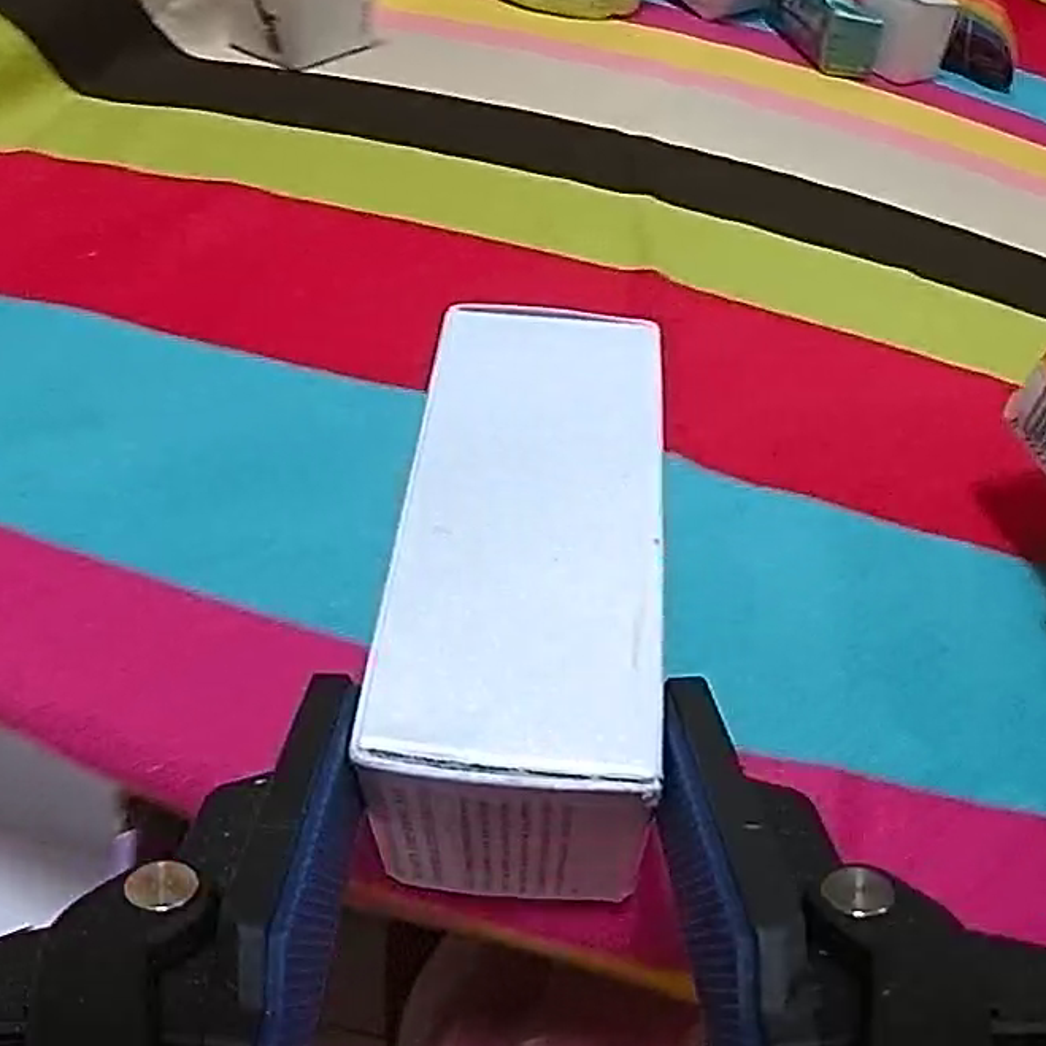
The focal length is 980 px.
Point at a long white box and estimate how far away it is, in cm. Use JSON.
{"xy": [535, 556], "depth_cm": 12.2}
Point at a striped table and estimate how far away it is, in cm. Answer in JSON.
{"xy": [202, 302], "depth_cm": 22.1}
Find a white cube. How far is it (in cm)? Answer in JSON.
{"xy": [916, 27], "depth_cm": 39.0}
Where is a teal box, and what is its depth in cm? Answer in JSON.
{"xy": [829, 19], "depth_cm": 38.0}
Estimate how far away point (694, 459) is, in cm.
20.1
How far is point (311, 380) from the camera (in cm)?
20.6
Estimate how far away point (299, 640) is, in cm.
15.9
